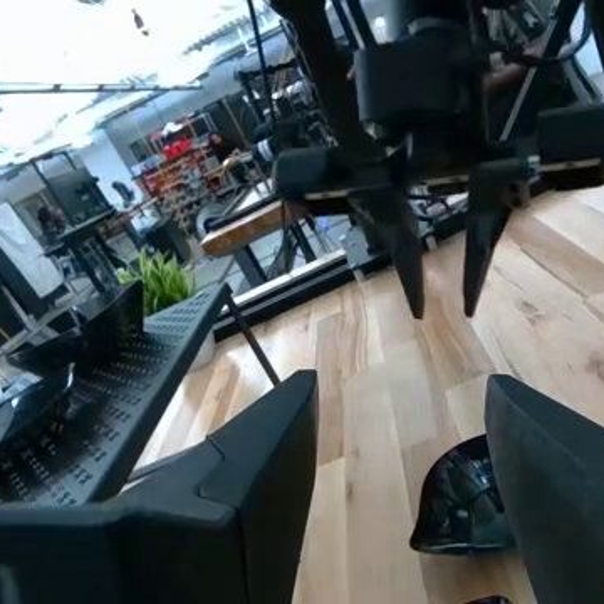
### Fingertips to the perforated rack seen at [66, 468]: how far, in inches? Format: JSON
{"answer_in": 10.5}

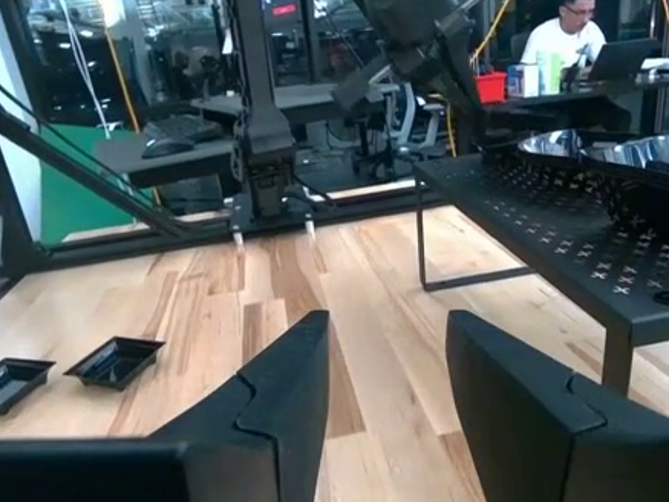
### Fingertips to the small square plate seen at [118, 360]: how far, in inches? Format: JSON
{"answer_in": 16.4}

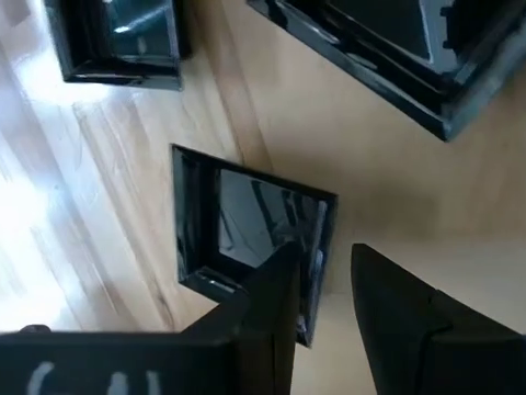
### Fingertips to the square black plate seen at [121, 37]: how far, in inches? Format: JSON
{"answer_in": 4.3}

